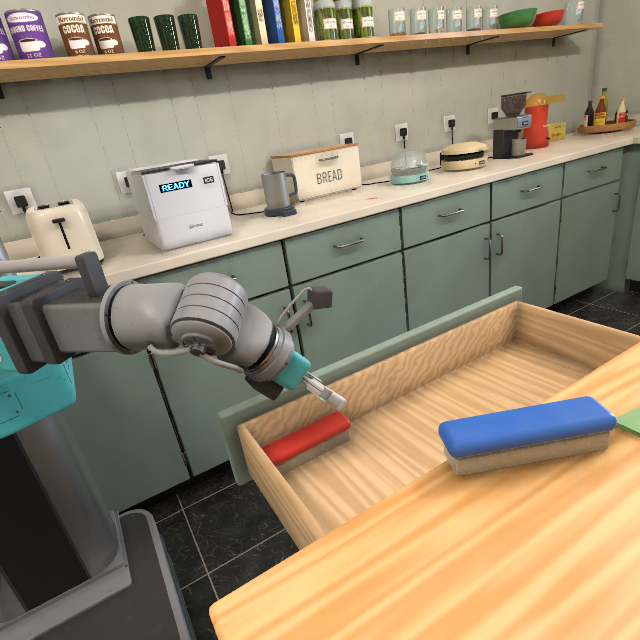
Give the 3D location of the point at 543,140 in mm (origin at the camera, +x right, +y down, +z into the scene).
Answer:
(1259, -1011, 2483)

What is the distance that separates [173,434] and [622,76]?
3.42 m

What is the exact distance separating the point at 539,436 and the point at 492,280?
190.2cm

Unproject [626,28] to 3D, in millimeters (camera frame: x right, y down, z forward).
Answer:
(1911, -1817, 2749)

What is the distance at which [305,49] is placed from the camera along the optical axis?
1760 millimetres

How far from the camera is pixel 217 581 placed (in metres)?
1.32

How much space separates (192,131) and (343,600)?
1891mm

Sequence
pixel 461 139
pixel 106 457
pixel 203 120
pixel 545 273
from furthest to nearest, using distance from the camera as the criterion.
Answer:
pixel 461 139 → pixel 545 273 → pixel 203 120 → pixel 106 457

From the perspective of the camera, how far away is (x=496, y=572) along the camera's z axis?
307 mm

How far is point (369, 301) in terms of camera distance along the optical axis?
5.868ft

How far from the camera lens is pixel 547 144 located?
2500mm

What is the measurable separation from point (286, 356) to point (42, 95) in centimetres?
164.2

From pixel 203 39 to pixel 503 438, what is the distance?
1.94m

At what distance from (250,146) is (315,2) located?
609 millimetres

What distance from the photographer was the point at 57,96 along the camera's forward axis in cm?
157.3

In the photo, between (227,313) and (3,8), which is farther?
(3,8)

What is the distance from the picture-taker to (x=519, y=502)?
35.7 centimetres

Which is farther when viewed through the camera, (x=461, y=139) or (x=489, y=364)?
(x=461, y=139)

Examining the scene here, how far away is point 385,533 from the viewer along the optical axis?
349 mm

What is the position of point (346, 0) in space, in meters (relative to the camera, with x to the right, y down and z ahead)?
(0.108, -1.304, 1.800)

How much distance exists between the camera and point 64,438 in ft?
3.20

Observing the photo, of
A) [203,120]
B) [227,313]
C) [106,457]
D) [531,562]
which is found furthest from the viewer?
[203,120]

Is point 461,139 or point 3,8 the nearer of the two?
point 3,8
